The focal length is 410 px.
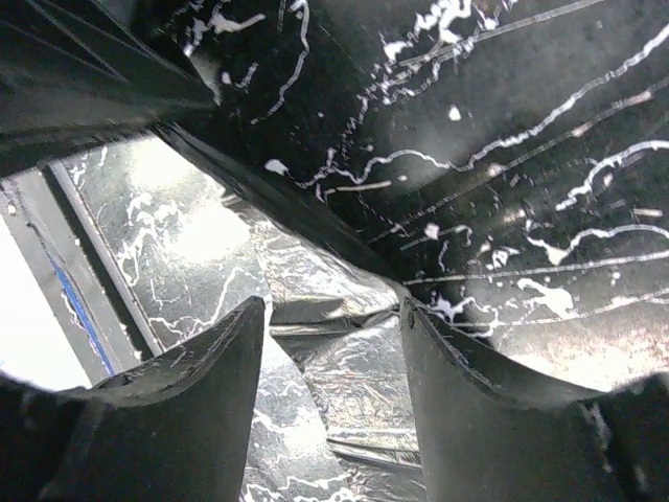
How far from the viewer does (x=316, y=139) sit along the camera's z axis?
0.198 m

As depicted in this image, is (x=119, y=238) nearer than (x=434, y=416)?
No

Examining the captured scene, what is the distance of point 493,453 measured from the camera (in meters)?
0.065

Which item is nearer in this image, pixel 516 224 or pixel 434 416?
pixel 434 416

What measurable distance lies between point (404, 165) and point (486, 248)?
4.9cm

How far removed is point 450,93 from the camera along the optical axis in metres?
0.159

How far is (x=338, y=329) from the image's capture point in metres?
0.221

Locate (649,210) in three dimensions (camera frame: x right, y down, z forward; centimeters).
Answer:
(10.4, -1.5, 13.5)

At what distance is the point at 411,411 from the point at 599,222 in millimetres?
129

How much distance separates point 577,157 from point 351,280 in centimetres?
10.9

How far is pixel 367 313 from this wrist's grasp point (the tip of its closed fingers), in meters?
0.062

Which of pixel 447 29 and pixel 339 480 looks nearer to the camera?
pixel 447 29

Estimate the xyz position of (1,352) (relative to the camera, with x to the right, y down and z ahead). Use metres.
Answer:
(-0.480, 0.139, 0.576)

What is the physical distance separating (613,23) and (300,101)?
12.6 centimetres

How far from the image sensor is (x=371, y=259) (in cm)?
19.0

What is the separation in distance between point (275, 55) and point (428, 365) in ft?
0.536

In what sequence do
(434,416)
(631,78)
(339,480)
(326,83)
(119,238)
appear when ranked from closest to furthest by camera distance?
(434,416), (631,78), (326,83), (339,480), (119,238)

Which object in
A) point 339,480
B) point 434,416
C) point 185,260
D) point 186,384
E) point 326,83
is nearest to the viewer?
point 186,384

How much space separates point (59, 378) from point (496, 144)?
53.9 cm

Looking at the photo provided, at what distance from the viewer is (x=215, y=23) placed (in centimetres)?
21.1

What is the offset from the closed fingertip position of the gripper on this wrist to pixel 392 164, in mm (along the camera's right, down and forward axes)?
(25, -59, 31)

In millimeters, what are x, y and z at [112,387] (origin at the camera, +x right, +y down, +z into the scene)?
(-40, 23, 71)

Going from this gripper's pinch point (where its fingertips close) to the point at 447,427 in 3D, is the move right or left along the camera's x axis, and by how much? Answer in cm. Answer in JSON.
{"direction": "right", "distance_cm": 2.6}

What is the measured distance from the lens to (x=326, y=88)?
187 millimetres

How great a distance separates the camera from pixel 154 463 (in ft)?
0.202

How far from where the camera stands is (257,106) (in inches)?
8.33

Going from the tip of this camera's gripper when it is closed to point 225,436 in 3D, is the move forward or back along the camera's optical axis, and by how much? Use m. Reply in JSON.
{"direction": "back", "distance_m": 0.052}
